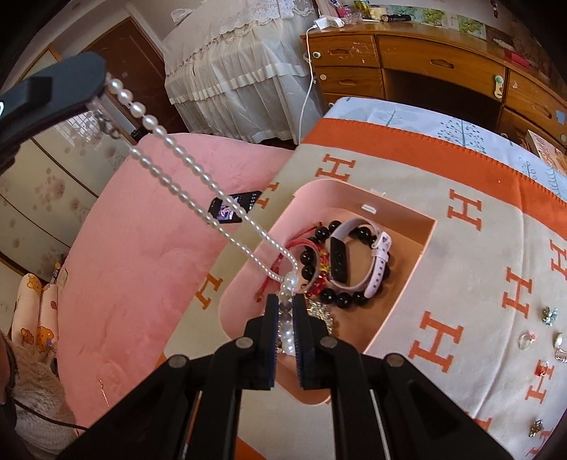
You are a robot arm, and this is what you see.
What's the depth of the point at (138, 279) in this frame, in centimeters? A rough figure will do. Digits only.
54

Please estimate how far the point at (335, 170) lies from the point at (195, 193). In centimeters, please. A rough figure will do. Digits only.
48

i need the depth for the point at (305, 270)
In centimeters, please. A rough figure will do. Digits only.
21

how far away is the point at (217, 206) from the camera in this shot
In centimeters, please. A rough figure will do. Digits only.
54

Depth estimate for the point at (354, 248), please. In centimeters, please. A rough figure will do. Digits only.
21

What distance separates the point at (400, 301) from the camera, in centimeters? A rough figure will do. Digits only.
17

What depth does the camera see the point at (195, 193) at, in centimeters? A rough figure will do. Digits only.
61

